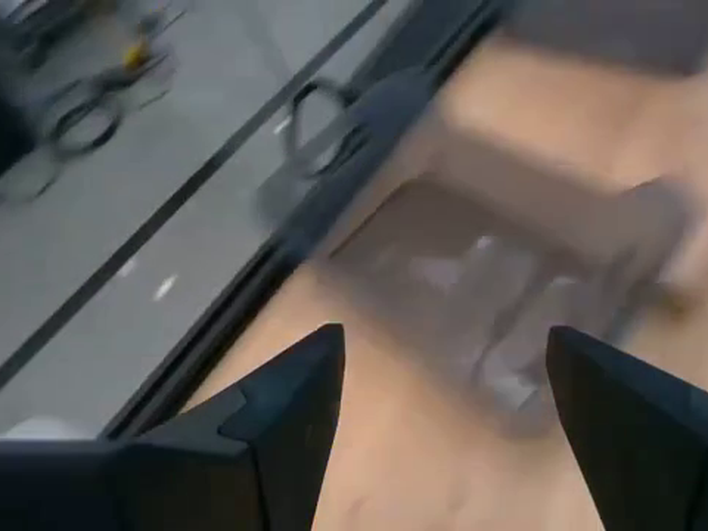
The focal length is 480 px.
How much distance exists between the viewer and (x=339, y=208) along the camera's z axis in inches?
13.67

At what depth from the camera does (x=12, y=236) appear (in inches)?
69.25

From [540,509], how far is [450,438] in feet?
0.18

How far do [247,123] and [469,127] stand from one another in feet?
5.08

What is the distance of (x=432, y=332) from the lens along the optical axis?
0.29m

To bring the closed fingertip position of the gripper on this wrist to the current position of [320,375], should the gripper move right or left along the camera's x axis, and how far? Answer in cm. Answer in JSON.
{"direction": "left", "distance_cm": 2.7}

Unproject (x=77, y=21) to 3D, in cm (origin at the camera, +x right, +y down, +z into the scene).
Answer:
(-129.2, -114.9, 238.5)

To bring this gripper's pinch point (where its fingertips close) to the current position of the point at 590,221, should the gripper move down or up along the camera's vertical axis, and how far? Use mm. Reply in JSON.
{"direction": "up", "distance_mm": 49}

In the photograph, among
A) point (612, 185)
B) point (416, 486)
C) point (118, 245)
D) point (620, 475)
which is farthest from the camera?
point (118, 245)

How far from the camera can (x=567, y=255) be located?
292 mm

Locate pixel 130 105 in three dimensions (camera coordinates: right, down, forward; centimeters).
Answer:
(-89.3, -64.5, 202.1)

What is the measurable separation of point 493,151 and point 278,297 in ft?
0.63

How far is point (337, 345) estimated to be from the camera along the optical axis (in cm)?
9.6

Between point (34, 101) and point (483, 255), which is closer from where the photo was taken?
point (483, 255)

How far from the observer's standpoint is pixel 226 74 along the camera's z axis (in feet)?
6.53

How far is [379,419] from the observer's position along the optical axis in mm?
267

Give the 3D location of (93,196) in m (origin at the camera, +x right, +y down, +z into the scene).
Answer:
(-0.907, -0.240, 1.772)

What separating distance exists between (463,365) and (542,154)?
17.5 cm

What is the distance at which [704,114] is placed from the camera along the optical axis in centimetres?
32.6

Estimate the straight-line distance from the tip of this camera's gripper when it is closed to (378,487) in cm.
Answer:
17.0

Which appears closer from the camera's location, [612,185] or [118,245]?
[612,185]

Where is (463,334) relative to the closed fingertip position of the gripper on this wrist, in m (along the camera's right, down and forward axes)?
(0.045, 0.021, 0.174)

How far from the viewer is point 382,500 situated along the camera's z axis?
24.3cm

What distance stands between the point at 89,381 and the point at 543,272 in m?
1.30

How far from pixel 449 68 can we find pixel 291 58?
1.70m

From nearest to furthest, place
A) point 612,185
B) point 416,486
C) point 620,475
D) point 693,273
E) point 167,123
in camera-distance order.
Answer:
point 620,475 < point 416,486 < point 693,273 < point 612,185 < point 167,123

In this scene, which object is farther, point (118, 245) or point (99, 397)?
point (118, 245)
